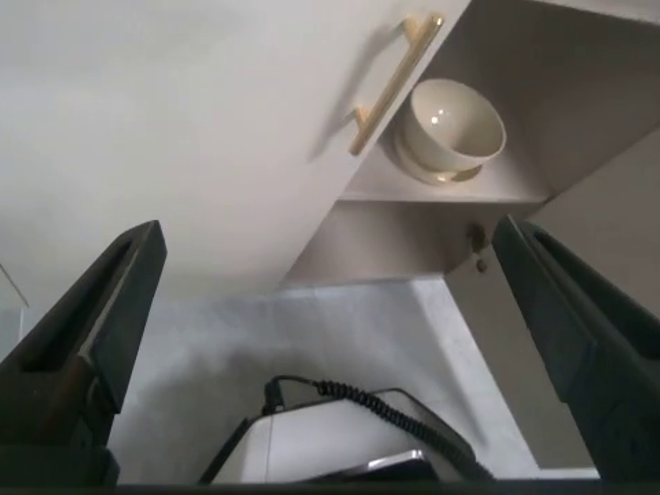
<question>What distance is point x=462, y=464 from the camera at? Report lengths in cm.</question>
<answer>67.2 cm</answer>
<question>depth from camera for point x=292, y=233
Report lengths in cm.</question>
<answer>62.8 cm</answer>
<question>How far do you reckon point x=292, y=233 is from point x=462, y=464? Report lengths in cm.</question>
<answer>42.6 cm</answer>
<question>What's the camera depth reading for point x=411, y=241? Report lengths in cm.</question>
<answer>98.0 cm</answer>
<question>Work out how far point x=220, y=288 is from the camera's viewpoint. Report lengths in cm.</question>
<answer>75.9 cm</answer>
